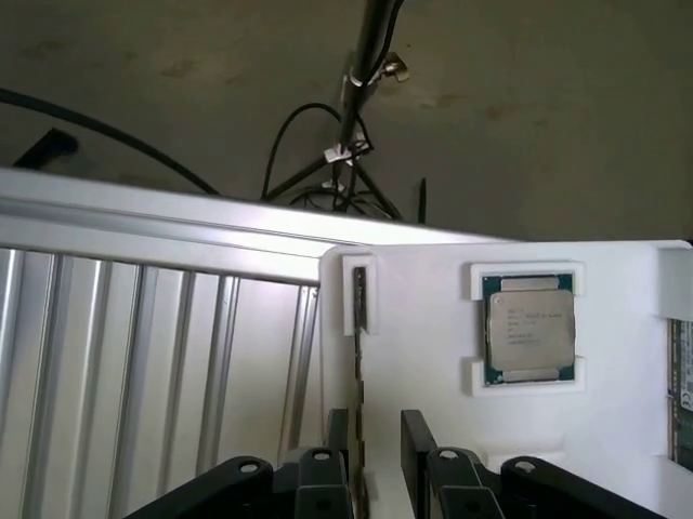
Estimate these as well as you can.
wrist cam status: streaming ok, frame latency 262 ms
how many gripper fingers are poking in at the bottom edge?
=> two fingers
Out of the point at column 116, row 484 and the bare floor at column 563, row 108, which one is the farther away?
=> That would be the bare floor at column 563, row 108.
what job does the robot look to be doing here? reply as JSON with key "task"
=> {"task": "handling computer parts"}
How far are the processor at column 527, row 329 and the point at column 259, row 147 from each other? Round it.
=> 0.97 m
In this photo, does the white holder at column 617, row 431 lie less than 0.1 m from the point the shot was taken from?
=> No.
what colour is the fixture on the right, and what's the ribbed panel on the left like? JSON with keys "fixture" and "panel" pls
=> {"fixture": "white", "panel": "shiny silver, metal-looking"}
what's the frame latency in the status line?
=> The frame latency is 262 ms.
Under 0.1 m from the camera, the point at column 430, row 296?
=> No.
